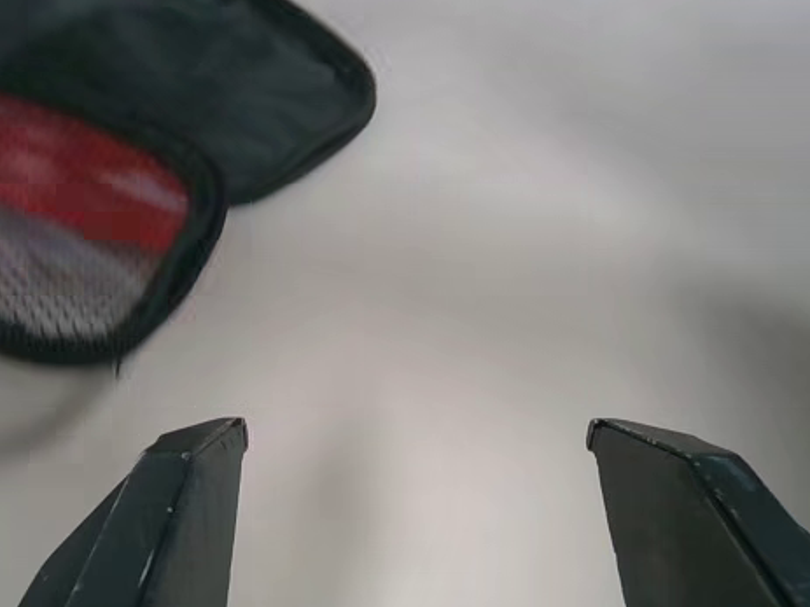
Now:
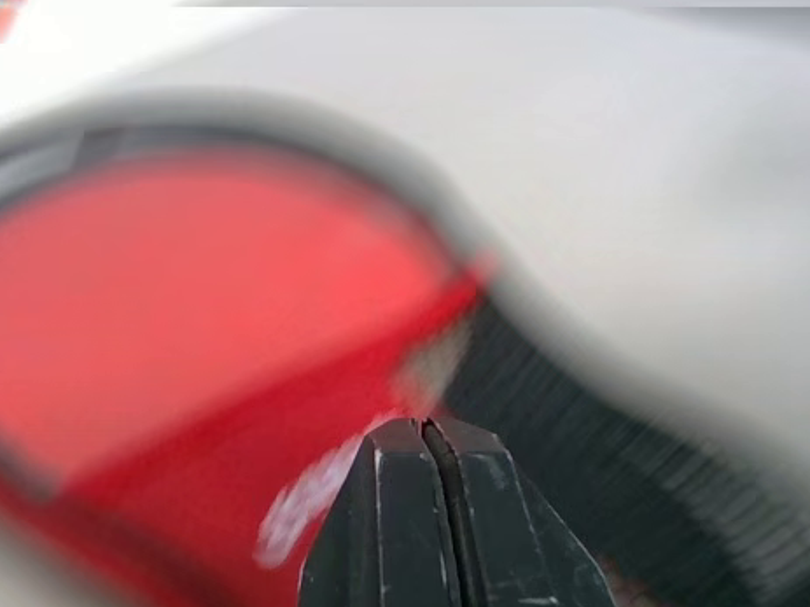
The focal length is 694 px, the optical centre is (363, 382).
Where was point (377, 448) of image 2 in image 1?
on the gripper
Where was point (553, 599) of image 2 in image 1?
on the gripper
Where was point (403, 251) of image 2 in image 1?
out of view
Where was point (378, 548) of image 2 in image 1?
on the gripper
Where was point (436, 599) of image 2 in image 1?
on the gripper
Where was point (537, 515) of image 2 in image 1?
on the gripper
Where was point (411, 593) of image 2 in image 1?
on the gripper
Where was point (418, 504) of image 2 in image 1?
on the gripper
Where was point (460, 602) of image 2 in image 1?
on the gripper
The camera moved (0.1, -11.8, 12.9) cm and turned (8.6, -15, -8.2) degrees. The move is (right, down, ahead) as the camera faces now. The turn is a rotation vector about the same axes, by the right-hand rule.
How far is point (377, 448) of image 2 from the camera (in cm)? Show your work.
Same point in image 1: it moves with the camera, so can't triangulate
Depth ≈ 7.9 cm
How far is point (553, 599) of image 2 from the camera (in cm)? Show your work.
Same point in image 1: it moves with the camera, so can't triangulate
Depth ≈ 6.2 cm
